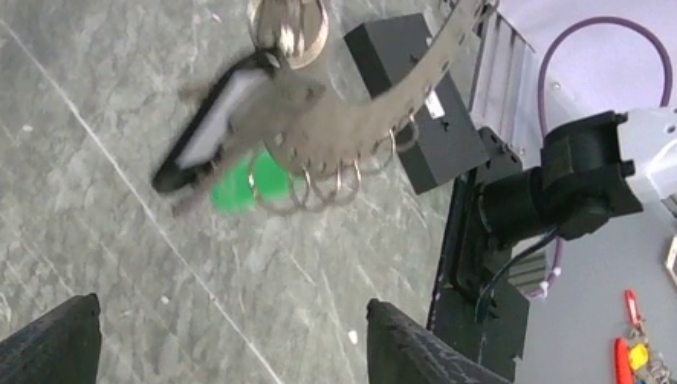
Which one is closer to the lens, the point at (123, 110) or the black-headed key located at (213, 138), in this image?
Answer:
the black-headed key located at (213, 138)
is the point at (364, 78) closer than 0.9 m to the camera
Answer:
yes
Depth reading at the point at (408, 80) in meters?
Answer:
roughly 0.243 m
Please determine how far apart the black-headed key located at (213, 138) and the point at (408, 80) are. Give it in meters.
Answer:
roughly 0.109 m
